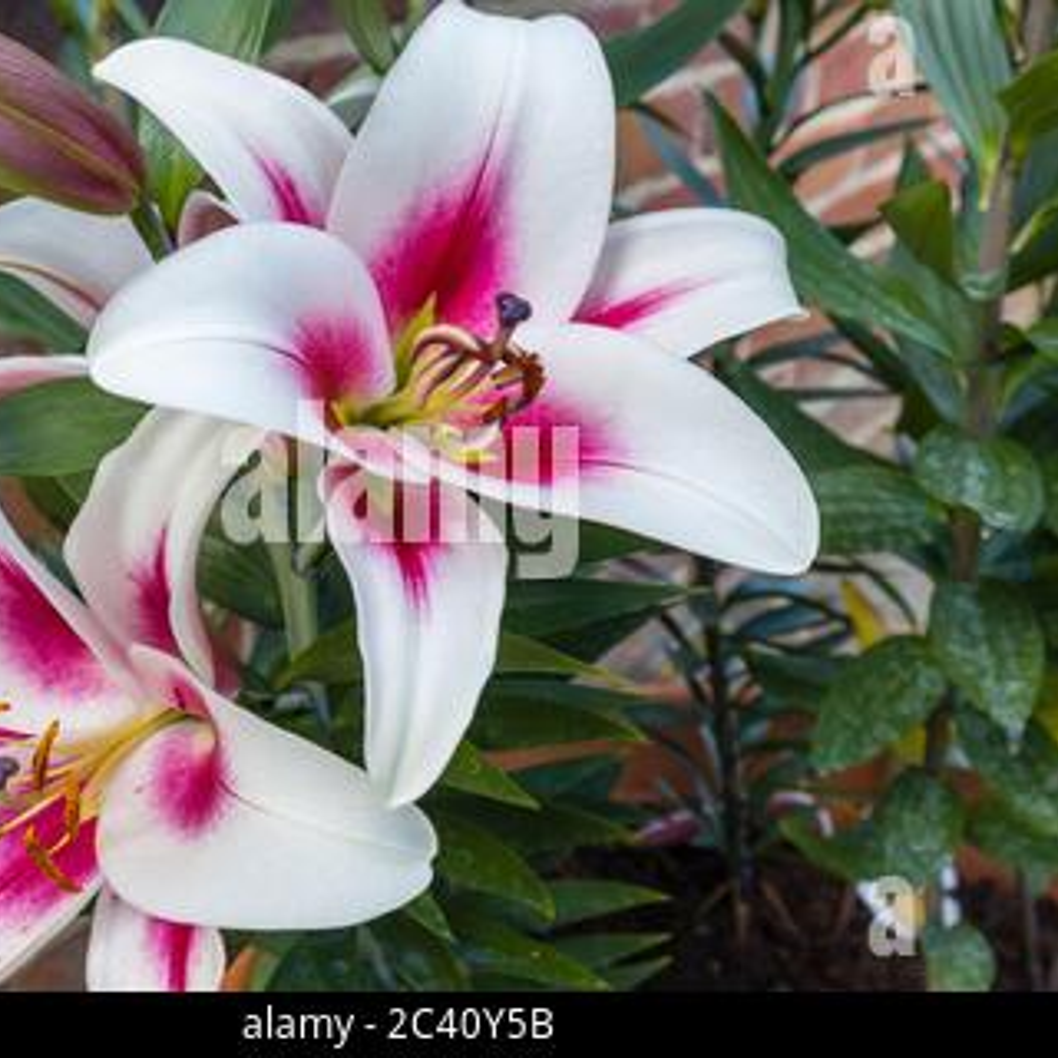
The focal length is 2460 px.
Need to know the nearer one: the white lily flower @ column 54, row 725 or the green leaf @ column 824, row 249.
The white lily flower

